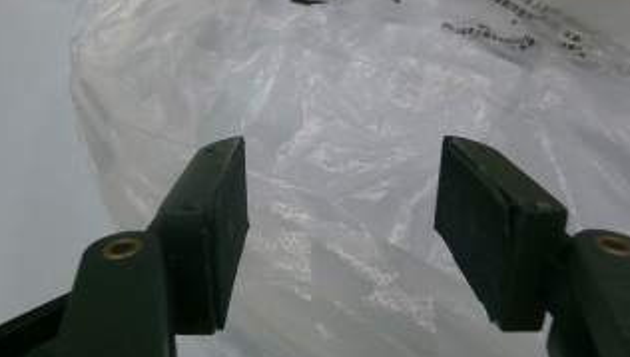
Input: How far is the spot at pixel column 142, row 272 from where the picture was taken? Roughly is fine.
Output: 0.07 metres
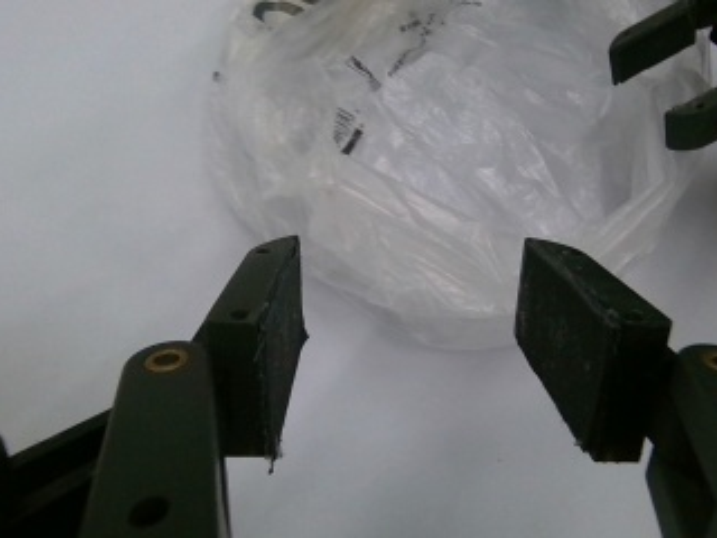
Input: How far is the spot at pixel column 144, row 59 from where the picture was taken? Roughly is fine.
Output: 0.24 metres
